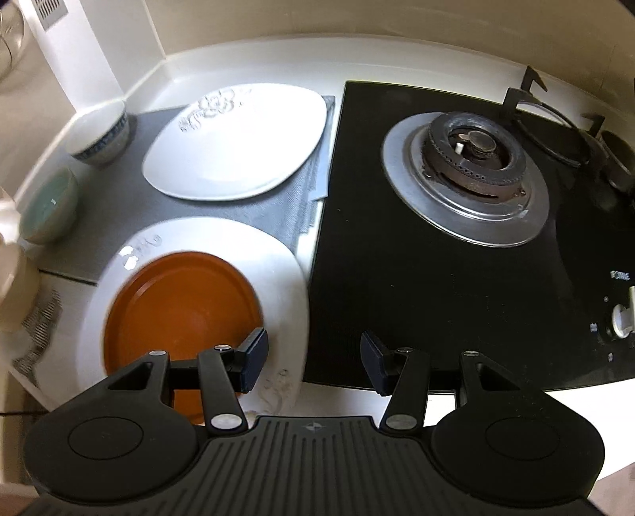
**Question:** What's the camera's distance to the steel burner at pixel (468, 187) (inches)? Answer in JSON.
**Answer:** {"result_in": 9.6}

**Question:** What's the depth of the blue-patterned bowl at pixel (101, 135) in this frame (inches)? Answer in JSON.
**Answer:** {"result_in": 12.0}

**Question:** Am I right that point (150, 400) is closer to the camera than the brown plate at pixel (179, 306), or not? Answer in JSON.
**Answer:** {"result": true}

